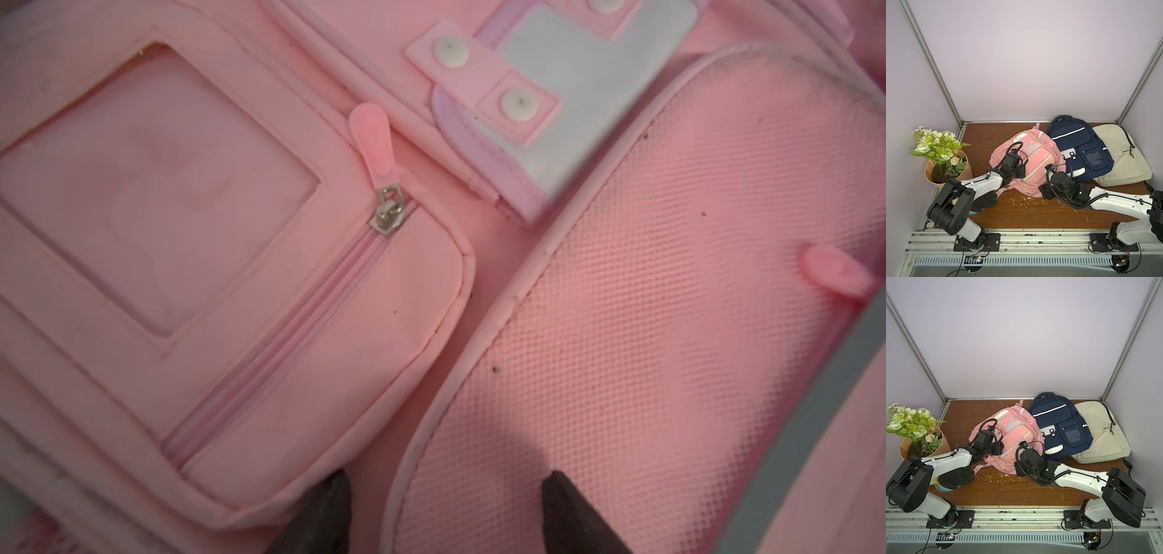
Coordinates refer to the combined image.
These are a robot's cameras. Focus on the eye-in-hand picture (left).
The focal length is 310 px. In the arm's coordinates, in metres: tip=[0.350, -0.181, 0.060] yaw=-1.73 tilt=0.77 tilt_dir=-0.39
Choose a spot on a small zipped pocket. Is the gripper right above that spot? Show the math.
Small zipped pocket: at (296, 335)
Spot straight below the gripper: (441, 457)
Gap right in the image ≈ -0.045 m
Gap up in the image ≈ 0.033 m
Image right, in the arm's axes = (cos(yaw), sin(yaw)) = (cos(-1.73), sin(-1.73)) = (-0.159, -0.987)
Image up, in the arm's axes = (-sin(yaw), cos(yaw)) = (0.987, -0.159)
Move = gap right * image right + gap up * image up = -0.045 * (-0.159, -0.987) + 0.033 * (0.987, -0.159) = (0.040, 0.039) m
New position = tip + move = (0.350, -0.181) + (0.040, 0.039) = (0.390, -0.142) m
Length of the move = sqrt(0.040^2 + 0.039^2) = 0.056 m
Lined up (within 0.02 m)? 0.056 >= 0.02, so no
